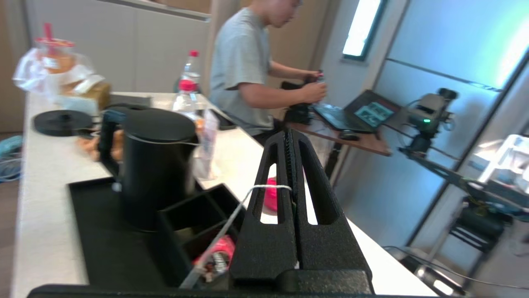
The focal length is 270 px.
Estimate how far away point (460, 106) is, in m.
1.284
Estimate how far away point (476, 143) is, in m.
1.279
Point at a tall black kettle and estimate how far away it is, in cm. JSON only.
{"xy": [154, 165], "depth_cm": 42.1}
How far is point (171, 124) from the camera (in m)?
0.453
